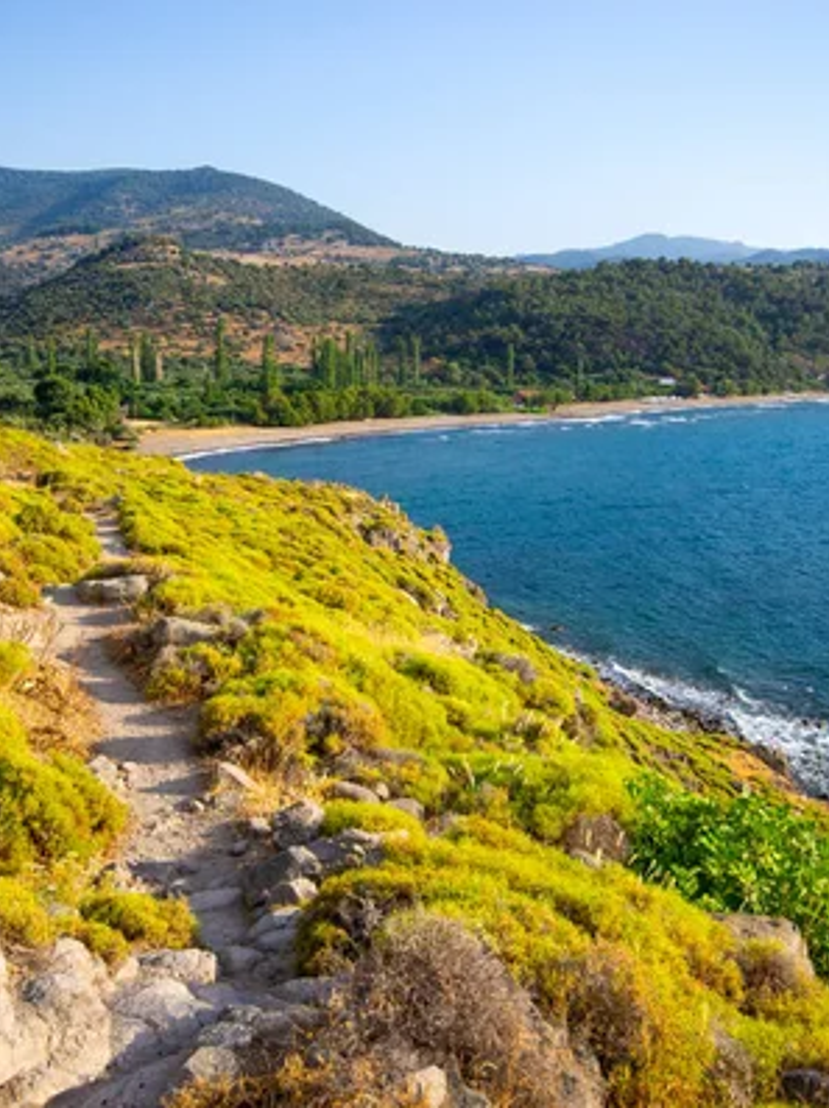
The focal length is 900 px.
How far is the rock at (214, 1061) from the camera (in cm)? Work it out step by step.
Edge pixels: (183, 1063), (239, 1063)
Actual size ≈ 33.5 cm
Size in the image = 239 − 183 = 56 px
Distance from the camera = focal length × actual size / size in the image = 900 × 33.5 / 56 = 538.4 cm
